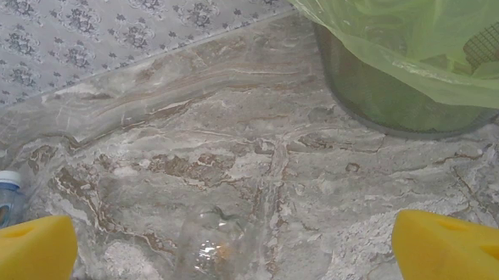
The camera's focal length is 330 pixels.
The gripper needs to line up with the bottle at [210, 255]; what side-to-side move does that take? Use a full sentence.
Centering the tool tip on the bottle at [210, 255] calls for a sideways translation of 0.02 metres to the left.
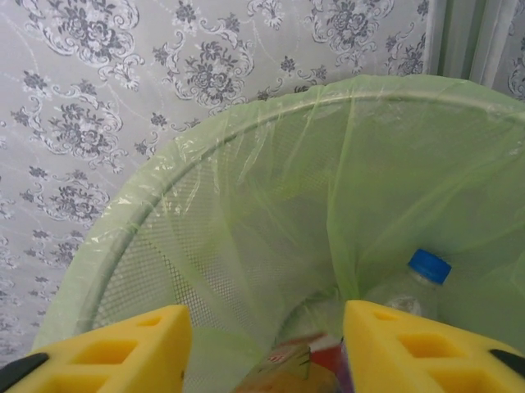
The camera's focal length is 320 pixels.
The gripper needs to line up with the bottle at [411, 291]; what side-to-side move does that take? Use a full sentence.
Centering the tool tip on the bottle at [411, 291] calls for a sideways translation of 0.12 metres to the right.
